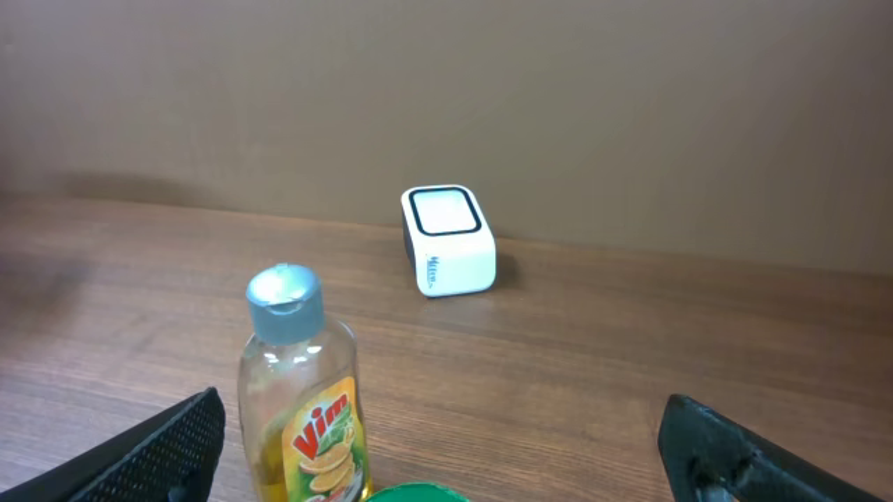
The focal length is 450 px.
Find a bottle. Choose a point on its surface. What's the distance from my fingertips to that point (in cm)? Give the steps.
Where the fingertips would meet: at (441, 415), depth ≈ 9.5 cm
Bottle: at (299, 388), depth ≈ 20.0 cm
Forward = object depth - fingertip depth = 20.0 - 9.5 = 10.5 cm
Right of the fingertips ≈ -6.3 cm
Down from the fingertips ≈ 2.6 cm
Total distance = √(forward² + right² + down²) = √(10.5² + (-6.3)² + 2.6²) = 12.5 cm
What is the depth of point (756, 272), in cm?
54.8
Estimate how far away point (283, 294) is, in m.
0.190
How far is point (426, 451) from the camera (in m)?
0.313
